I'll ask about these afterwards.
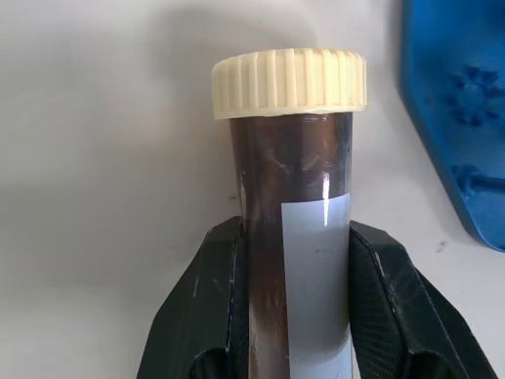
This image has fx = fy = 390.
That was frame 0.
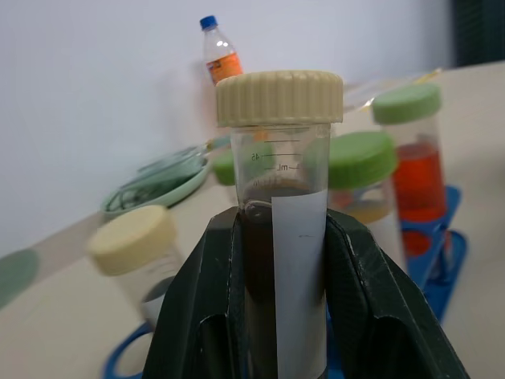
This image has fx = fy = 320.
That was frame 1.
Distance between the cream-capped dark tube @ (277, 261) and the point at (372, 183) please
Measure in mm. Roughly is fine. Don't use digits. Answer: fifty-nine millimetres
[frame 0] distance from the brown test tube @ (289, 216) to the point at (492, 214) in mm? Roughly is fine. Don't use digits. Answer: eighty-two millimetres
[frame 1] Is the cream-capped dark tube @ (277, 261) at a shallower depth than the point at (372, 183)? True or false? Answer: true
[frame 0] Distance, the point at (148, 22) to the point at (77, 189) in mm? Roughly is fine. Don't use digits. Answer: forty-five millimetres
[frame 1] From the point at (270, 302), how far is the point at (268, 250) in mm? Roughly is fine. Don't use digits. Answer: fifteen millimetres
